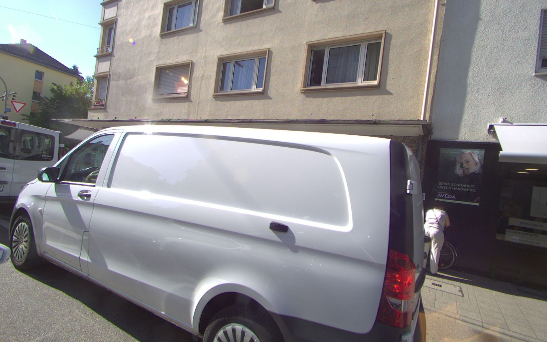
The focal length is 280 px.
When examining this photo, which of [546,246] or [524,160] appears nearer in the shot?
[524,160]

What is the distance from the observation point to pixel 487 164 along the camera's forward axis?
6.11 meters

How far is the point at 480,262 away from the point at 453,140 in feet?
8.67

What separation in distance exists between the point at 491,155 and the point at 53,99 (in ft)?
142

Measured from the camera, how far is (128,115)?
13323 millimetres

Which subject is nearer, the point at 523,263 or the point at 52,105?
the point at 523,263

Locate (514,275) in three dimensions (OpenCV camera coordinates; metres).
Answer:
(4.91, 1.90, 5.74)

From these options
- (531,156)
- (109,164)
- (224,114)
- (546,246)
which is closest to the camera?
(109,164)

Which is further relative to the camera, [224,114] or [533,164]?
[224,114]

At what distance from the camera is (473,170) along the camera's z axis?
6.26 metres

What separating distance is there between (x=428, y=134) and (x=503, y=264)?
10.0 ft

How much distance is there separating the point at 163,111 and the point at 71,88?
32.7 meters

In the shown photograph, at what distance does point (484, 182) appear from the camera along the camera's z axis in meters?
6.10

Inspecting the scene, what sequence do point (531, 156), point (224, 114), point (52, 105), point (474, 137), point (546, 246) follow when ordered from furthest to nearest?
1. point (52, 105)
2. point (224, 114)
3. point (474, 137)
4. point (546, 246)
5. point (531, 156)

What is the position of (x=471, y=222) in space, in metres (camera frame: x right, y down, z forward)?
(4.33, 0.93, 6.19)

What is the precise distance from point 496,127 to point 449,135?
88 centimetres

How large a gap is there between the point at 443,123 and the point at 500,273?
10.9 feet

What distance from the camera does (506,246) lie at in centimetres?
584

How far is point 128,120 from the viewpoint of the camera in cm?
1119

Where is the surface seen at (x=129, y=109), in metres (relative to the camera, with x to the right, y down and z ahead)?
(-6.85, -3.17, 13.29)

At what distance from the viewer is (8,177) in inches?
225

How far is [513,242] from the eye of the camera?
19.0 ft

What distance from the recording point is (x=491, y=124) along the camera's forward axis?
5.93 m
